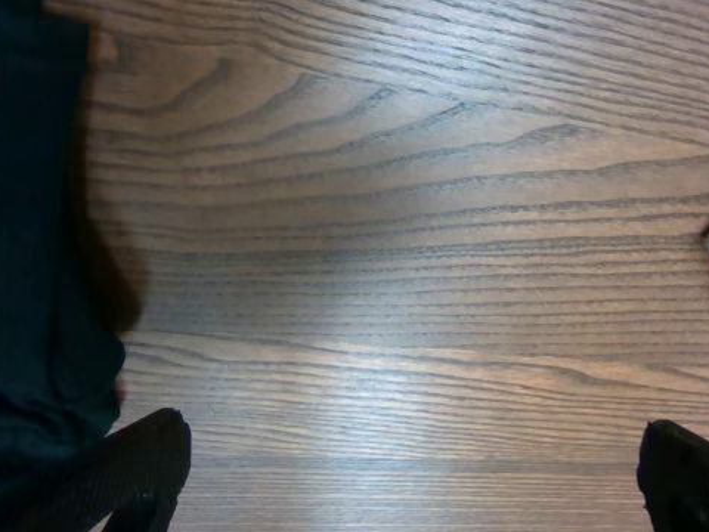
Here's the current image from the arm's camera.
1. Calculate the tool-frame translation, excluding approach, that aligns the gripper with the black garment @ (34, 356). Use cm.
Left: 14 centimetres and down: 3 centimetres.
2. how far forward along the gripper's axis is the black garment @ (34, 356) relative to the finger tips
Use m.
0.07 metres.
